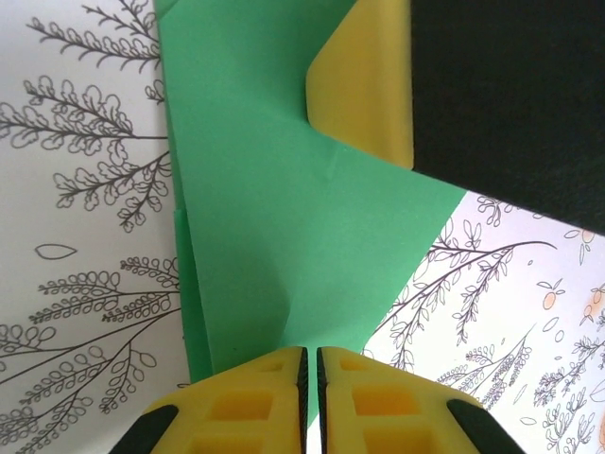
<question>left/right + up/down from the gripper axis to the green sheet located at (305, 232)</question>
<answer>left 0.1 in, up 1.0 in</answer>
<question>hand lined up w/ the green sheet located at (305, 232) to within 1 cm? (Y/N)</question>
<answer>N</answer>
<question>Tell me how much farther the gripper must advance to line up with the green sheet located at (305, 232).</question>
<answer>0.9 in</answer>
